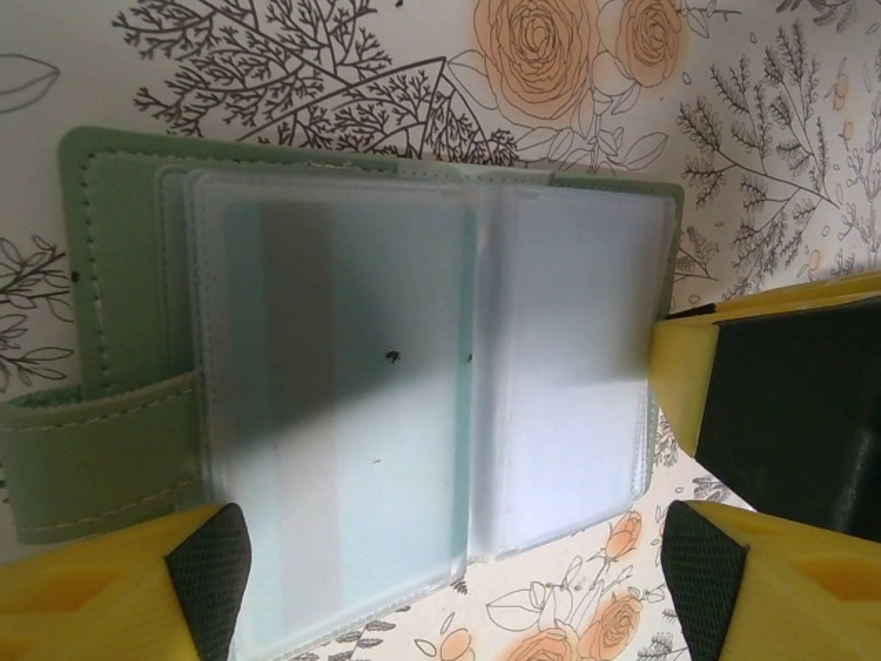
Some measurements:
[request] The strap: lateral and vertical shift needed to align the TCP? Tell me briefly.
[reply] The move is 0.061 m left and 0.012 m up.
